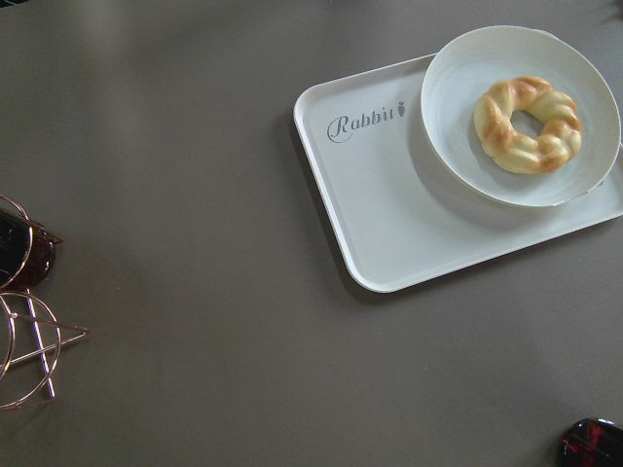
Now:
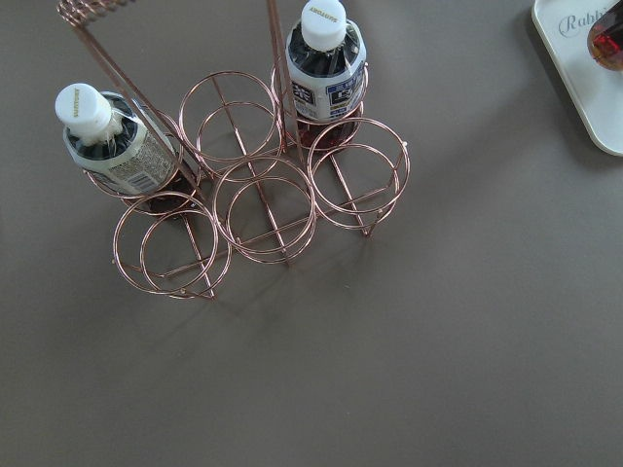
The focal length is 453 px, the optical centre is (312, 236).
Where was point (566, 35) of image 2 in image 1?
[334, 140]
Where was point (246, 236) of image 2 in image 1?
out of view
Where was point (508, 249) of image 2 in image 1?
[233, 416]
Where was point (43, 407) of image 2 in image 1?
out of view
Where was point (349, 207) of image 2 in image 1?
[39, 360]
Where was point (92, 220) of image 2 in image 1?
out of view
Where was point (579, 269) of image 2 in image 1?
[320, 444]
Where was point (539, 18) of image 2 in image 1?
[304, 120]
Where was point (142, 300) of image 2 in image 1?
out of view
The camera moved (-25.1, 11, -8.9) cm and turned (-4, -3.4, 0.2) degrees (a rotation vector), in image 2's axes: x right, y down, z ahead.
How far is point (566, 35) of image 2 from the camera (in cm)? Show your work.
Same point in image 1: (334, 140)
Lens distortion: small
Corrected for the turn = (334, 140) rotated by (4, 3.4, -0.2) degrees = (361, 106)
Disparity in x = 361 - 566 = -205 px
Pixels from centre = 361 - 312 = 49 px
Depth = (focal length * move right - pixels from centre * move ahead) / disparity = (453 * (-25.1) - 49 * (-8.9)) / (-205) = (-11370.3 - (-436.1)) / (-205) = -10934.2 / (-205) = 53.3 cm
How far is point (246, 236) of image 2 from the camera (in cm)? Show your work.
Same point in image 1: out of view, so can't triangulate
Estimated depth ~ 49.0 cm
